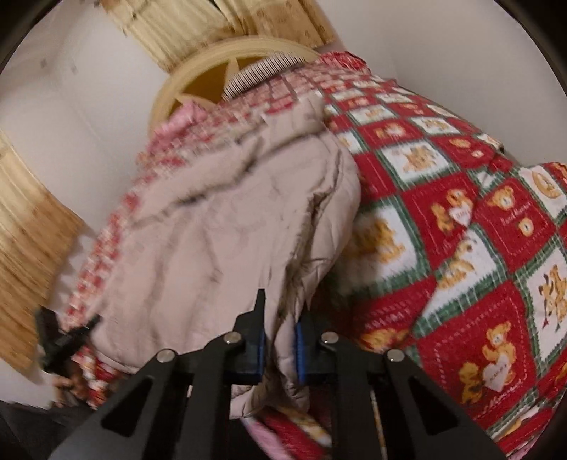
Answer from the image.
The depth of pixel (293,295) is 4.0 inches.
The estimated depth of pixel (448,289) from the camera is 4.6 inches.
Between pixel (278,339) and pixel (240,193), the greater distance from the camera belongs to pixel (240,193).
